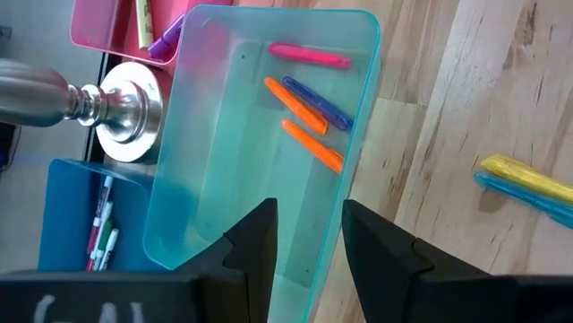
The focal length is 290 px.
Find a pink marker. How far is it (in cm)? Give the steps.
Location: (311, 56)
Edges: (268, 47), (351, 64)
Size in pixels = √((351 - 268)² + (64 - 47)²) = 85 px
Real size ≈ 8.8 cm
Depth = focal length × real size / size in pixels = 290 × 8.8 / 85 = 30.0 cm
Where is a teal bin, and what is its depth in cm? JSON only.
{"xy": [183, 180], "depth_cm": 32.6}
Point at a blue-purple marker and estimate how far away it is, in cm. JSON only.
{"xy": [320, 104], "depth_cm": 27.7}
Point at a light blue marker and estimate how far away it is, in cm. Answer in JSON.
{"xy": [528, 199], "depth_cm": 21.0}
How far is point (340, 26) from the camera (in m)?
0.229
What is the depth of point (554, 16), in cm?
21.0
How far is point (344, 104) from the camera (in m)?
0.274
